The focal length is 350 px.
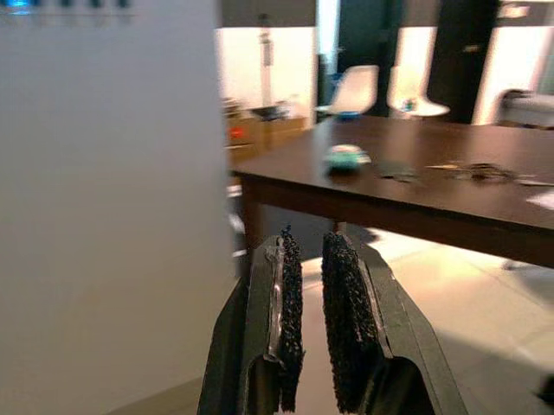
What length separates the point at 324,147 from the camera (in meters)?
0.865

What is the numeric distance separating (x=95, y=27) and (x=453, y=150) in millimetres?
776

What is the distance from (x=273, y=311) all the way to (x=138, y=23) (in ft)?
2.033

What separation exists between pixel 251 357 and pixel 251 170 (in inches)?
26.42

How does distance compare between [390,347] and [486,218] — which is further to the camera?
[486,218]

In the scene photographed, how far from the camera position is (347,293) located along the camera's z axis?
0.077m

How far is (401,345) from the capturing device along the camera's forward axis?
6.7 cm

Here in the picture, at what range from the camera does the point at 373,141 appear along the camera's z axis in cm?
90.6

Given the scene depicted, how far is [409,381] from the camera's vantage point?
66 mm

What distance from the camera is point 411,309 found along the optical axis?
0.076 m

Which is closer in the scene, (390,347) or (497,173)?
(390,347)

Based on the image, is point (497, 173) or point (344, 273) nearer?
point (344, 273)

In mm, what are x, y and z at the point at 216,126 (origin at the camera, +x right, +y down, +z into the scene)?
(-116, -150, 675)

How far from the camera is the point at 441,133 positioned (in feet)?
3.184

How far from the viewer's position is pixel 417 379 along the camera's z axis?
0.065 meters

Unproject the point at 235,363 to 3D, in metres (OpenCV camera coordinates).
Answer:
(-0.008, 0.030, 0.066)

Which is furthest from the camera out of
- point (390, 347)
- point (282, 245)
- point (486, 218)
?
point (486, 218)

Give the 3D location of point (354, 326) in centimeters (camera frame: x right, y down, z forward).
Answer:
(1.6, 2.5, 7.2)

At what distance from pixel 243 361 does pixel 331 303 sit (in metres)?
0.029

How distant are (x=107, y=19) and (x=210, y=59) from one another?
169mm

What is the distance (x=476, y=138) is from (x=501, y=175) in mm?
299

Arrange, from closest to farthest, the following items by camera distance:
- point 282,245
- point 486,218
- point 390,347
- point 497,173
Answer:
point 390,347 → point 282,245 → point 486,218 → point 497,173

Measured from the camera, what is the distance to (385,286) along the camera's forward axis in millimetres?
79
